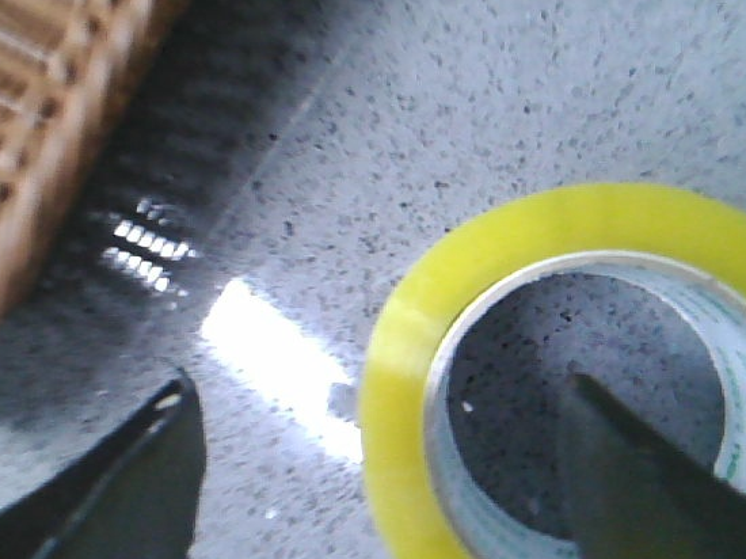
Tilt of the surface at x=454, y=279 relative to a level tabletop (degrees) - 5 degrees
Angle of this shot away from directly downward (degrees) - 10 degrees
